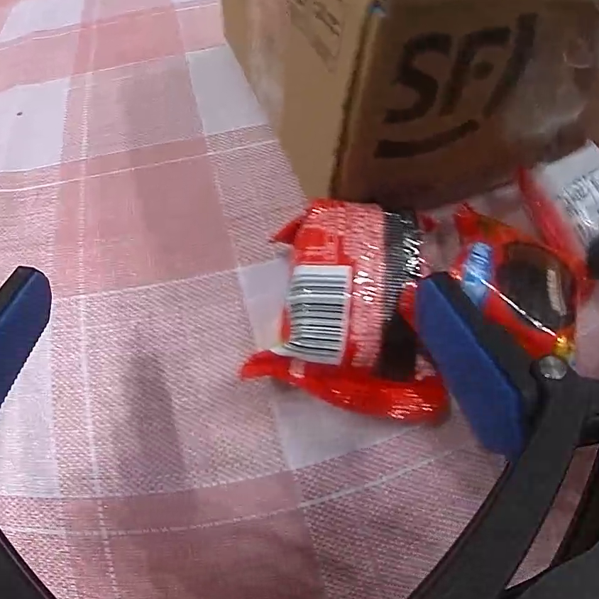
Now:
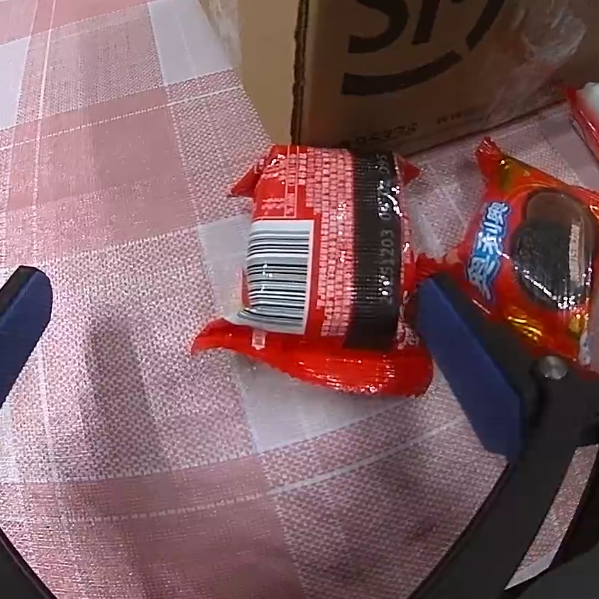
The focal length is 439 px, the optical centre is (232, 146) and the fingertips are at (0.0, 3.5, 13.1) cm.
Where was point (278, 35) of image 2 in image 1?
[325, 104]
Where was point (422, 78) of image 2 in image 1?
[444, 143]
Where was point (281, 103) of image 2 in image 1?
[322, 162]
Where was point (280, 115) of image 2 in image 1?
[320, 172]
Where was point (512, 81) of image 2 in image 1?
[521, 143]
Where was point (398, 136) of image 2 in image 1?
[418, 192]
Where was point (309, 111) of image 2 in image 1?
[348, 171]
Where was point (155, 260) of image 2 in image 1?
[197, 297]
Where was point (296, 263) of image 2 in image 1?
[335, 302]
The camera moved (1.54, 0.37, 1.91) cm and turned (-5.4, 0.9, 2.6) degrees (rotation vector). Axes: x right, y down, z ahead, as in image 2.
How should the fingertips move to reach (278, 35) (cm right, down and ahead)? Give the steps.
In image 1: (325, 104)
Lens distortion: small
Corrected for the turn = (325, 104) rotated by (5.4, -0.9, -2.6) degrees = (316, 58)
Shift in x = 316 - 278 = 38 px
Pixels from centre = 316 - 232 = 84 px
Depth = (focal length · move right - pixels from centre · move ahead) / shift = (439 · 1.54 - 84 · 1.91) / 38 = (676.06 - 160.44) / 38 = 515.62 / 38 = 13.6 cm
Right of the camera = (x - centre x) · depth / focal length = (278 - 232) · 13.6 / 439 = 1.4 cm
Down from the camera = (y - centre y) · depth / focal length = (35 - 146) · 13.6 / 439 = -3.4 cm
From the fingertips = (right, down, depth) - fingertips = (1.4, -3.4, 13.6) - (0.0, 3.5, 13.1) = (1.4, -6.9, 0.5) cm
Between the fingers? no
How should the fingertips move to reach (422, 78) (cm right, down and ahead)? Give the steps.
In image 1: (444, 143)
Lens distortion: too large to triangulate
Depth by eye ≈ 14.0 cm
Right of the camera ≈ 6.6 cm
Down from the camera ≈ -2.4 cm
From the fingertips = (right, down, depth) - fingertips = (6.6, -2.4, 14.0) - (0.0, 3.5, 13.1) = (6.6, -5.9, 0.9) cm
Between the fingers? no
